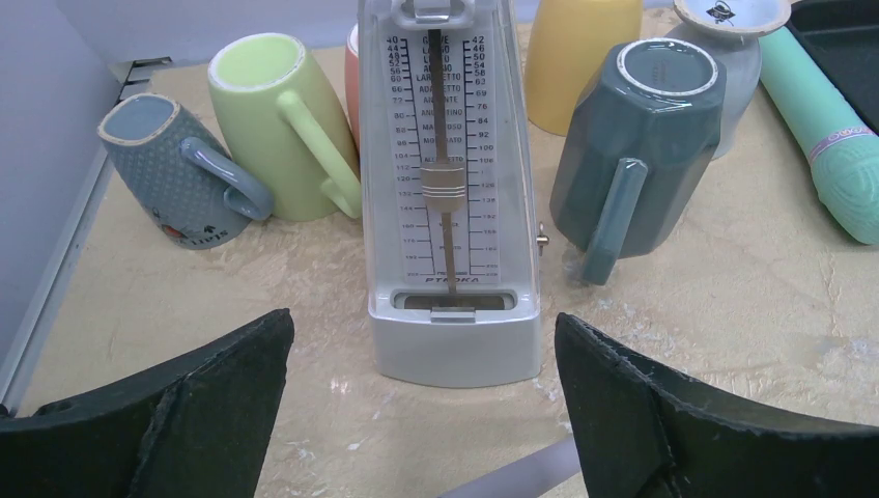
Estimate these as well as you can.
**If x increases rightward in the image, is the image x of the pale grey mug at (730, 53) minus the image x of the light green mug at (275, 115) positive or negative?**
positive

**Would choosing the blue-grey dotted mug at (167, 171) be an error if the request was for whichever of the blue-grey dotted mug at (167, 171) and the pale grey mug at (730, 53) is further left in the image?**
no

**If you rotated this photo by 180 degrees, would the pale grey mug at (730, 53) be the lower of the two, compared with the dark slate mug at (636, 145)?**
yes

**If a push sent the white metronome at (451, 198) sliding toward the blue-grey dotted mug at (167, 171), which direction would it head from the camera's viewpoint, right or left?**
left

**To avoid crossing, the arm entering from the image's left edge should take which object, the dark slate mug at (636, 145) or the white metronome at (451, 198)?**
the white metronome

